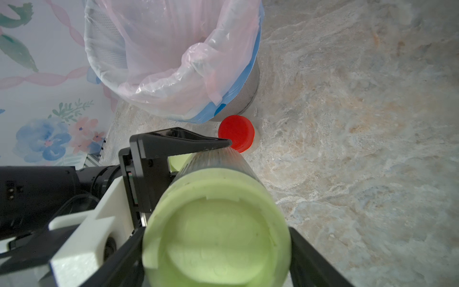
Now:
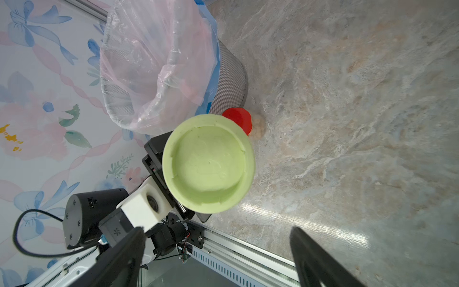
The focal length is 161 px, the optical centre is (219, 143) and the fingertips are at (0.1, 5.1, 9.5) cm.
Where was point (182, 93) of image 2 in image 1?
[204, 84]
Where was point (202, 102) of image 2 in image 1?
[218, 101]
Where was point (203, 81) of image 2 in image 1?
[230, 79]
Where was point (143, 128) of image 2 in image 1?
[136, 101]
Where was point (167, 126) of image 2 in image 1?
[167, 110]
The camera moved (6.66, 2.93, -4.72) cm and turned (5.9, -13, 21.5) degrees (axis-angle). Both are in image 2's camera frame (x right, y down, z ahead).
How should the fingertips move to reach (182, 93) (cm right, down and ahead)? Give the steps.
In image 1: (204, 84)
Lens distortion: small
With the camera's turn undone = (204, 84) rotated by (-5.9, 13, -21.5) degrees = (223, 105)
Parallax in x = 223 - 182 = 41 px
Pixels from centre = 223 - 219 = 4 px
Depth = (focal length · move right - pixels from centre · move ahead) / parallax = (161 · 6.66 - 4 · (-4.72)) / 41 = (1072.26 - (-18.88)) / 41 = 1091.14 / 41 = 26.6 cm
Right of the camera ≈ -6.1 cm
Down from the camera ≈ -7.7 cm
From the fingertips = (right, down, depth) - fingertips = (-6.1, -7.7, 26.6) - (0.1, 5.1, 9.5) = (-6.2, -12.8, 17.1) cm
Between the fingers? no
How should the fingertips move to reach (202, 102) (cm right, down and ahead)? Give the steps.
In image 1: (218, 101)
Lens distortion: small
With the camera's turn undone = (218, 101) rotated by (-5.9, 13, -21.5) degrees = (242, 114)
Parallax in x = 242 - 202 = 40 px
Pixels from centre = 242 - 219 = 23 px
Depth = (focal length · move right - pixels from centre · move ahead) / parallax = (161 · 6.66 - 23 · (-4.72)) / 40 = (1072.26 - (-108.56)) / 40 = 1180.82 / 40 = 29.5 cm
Right of the camera ≈ -3.1 cm
Down from the camera ≈ -7.1 cm
From the fingertips = (right, down, depth) - fingertips = (-3.1, -7.1, 29.5) - (0.1, 5.1, 9.5) = (-3.2, -12.2, 20.0) cm
Between the fingers? no
